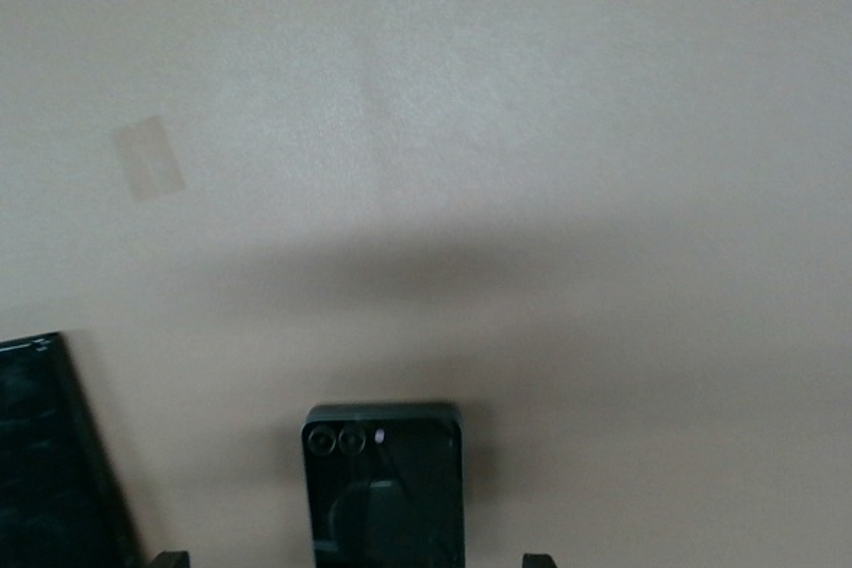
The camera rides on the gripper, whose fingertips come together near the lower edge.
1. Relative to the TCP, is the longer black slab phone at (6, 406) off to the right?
nope
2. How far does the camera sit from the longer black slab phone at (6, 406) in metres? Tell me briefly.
About 0.254 meters from the camera.
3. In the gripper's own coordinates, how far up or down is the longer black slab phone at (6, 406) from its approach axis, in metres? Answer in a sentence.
In the tool frame, the vertical correction needed to align with the longer black slab phone at (6, 406) is 0.030 meters up.
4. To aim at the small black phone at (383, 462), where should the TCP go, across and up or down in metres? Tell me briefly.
Approximately 0.006 meters to the right and 0.010 meters up.
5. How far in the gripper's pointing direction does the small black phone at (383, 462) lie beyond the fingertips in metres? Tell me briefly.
Roughly 0.074 meters.
